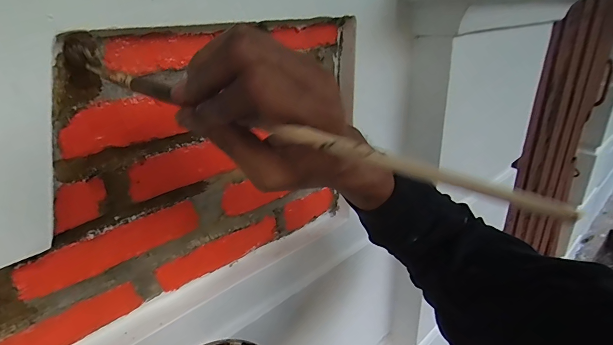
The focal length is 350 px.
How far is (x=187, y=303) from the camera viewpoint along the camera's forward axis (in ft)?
1.296

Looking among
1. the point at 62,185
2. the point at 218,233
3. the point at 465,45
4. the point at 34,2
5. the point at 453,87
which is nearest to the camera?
the point at 34,2

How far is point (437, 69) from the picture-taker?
0.469 meters

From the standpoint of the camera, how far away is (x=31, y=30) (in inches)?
8.72

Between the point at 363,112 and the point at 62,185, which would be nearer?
the point at 62,185

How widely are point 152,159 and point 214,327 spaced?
0.813ft

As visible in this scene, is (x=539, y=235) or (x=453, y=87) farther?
(x=539, y=235)

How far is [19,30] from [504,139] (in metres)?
1.048

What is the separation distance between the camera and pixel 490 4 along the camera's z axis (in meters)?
0.543

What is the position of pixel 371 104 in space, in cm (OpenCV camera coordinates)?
(10.3, -10.8, 55.9)

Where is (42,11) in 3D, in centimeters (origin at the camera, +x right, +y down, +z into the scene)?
(-16.7, -10.1, 22.2)

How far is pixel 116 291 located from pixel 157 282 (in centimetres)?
3.9

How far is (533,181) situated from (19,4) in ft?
4.281

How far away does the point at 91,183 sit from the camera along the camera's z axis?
11.82 inches

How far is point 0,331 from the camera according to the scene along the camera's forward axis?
0.950 feet

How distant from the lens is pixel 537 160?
1068 millimetres

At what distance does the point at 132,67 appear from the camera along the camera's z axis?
11.18 inches

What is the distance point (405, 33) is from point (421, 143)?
16.2cm

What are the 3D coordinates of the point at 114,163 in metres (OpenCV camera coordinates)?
(-0.167, -0.008, 0.308)

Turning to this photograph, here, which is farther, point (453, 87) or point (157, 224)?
point (453, 87)

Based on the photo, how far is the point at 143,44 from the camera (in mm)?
286

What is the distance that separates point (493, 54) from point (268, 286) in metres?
0.622

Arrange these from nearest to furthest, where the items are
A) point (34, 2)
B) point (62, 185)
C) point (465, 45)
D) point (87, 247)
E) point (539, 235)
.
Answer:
point (34, 2)
point (62, 185)
point (87, 247)
point (465, 45)
point (539, 235)
